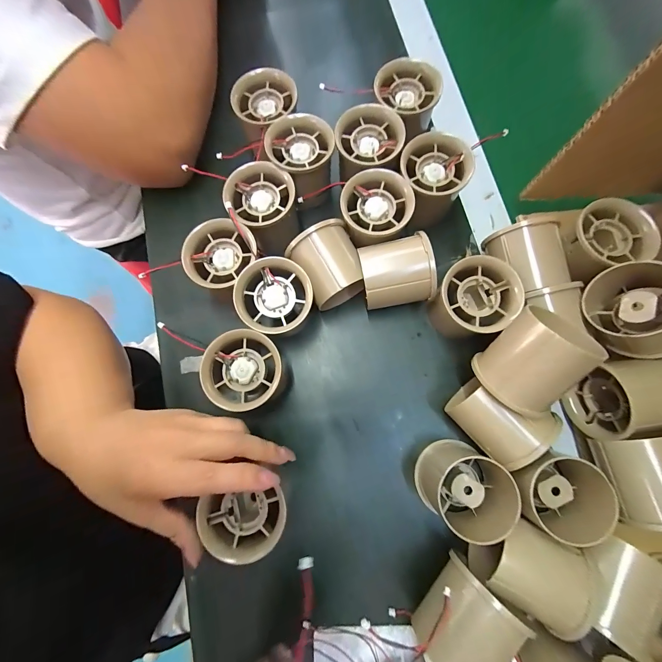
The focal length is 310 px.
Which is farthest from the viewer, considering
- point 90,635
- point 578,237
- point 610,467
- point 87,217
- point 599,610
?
point 87,217

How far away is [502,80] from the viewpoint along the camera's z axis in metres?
0.939

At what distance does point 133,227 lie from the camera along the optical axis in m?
0.511

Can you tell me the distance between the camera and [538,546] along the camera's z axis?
0.633 ft

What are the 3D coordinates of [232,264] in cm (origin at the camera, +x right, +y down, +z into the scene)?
(-7.7, -5.2, 23.8)

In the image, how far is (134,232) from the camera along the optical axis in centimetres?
51.7

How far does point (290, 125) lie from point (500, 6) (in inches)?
37.39

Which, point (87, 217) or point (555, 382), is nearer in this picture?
point (555, 382)

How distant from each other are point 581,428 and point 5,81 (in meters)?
0.466

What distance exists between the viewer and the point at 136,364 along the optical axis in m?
0.431

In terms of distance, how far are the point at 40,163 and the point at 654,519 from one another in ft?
2.150

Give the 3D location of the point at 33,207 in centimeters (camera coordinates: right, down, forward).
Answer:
(-43.4, -18.0, 44.8)

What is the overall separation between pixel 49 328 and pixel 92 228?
370 mm

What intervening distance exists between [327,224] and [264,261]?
0.054 m

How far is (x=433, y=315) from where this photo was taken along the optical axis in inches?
10.24

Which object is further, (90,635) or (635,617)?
(90,635)

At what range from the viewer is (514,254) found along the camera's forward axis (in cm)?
23.7

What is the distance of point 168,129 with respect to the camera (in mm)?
256

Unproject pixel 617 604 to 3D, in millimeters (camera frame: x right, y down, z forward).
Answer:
(163, 155, 174)

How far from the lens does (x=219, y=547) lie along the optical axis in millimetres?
191

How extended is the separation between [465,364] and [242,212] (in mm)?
223

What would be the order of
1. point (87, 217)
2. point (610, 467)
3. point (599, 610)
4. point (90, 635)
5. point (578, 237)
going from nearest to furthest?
1. point (599, 610)
2. point (610, 467)
3. point (578, 237)
4. point (90, 635)
5. point (87, 217)
